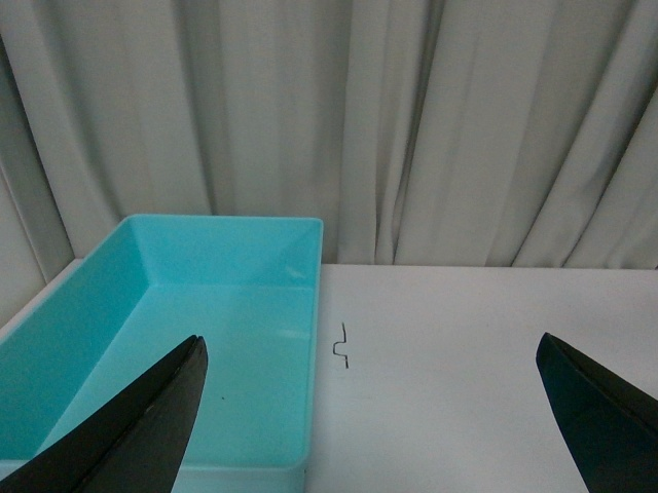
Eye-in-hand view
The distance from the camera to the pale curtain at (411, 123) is 503mm.
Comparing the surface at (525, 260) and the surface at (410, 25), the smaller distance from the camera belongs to the surface at (410, 25).
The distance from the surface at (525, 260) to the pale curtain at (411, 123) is 274mm.
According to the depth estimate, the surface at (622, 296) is 557mm from the camera.
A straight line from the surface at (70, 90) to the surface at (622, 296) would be 748mm long.
